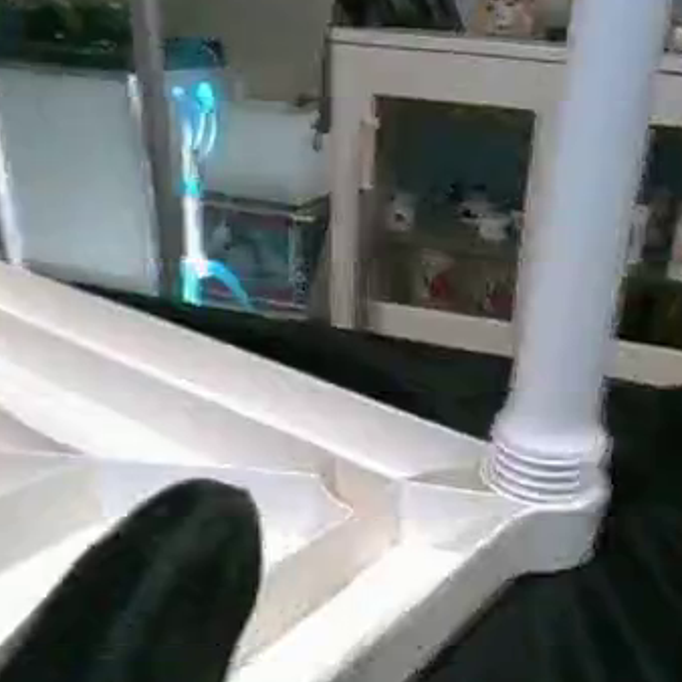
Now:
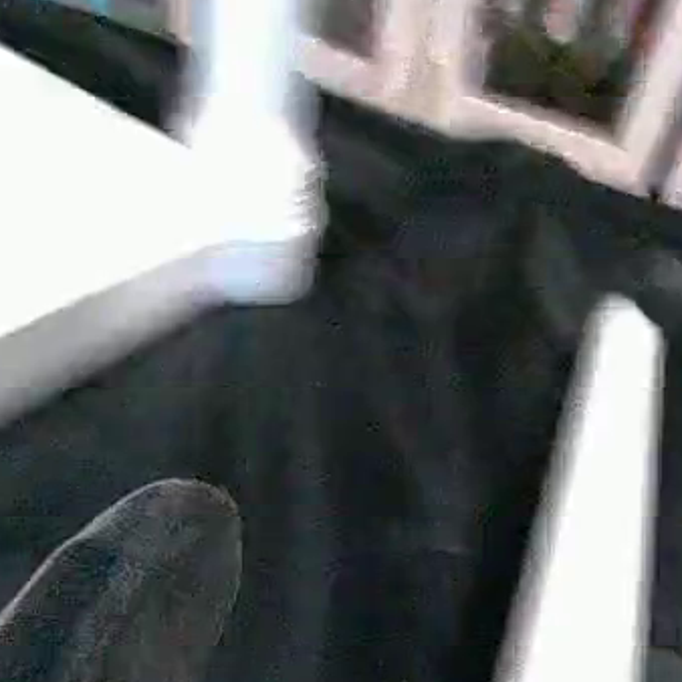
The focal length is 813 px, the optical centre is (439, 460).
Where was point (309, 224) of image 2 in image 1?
[592, 489]
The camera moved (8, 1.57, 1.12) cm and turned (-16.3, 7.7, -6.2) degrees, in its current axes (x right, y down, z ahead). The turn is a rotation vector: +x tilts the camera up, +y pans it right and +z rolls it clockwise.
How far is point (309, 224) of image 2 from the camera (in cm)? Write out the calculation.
Match in image 1: (592, 489)
Lens distortion: small
With the camera's turn undone = (592, 489) rotated by (16.3, -7.7, 6.2) degrees = (492, 266)
Disparity in x = 492 - 309 = 183 px
Pixels from centre = 492 - 439 = 53 px
Depth = (focal length · move right - pixels from centre · move ahead) / disparity = (813 · 8 - 53 · 1.12) / 183 = (6504 - 59.36) / 183 = 6444.64 / 183 = 35.2 cm
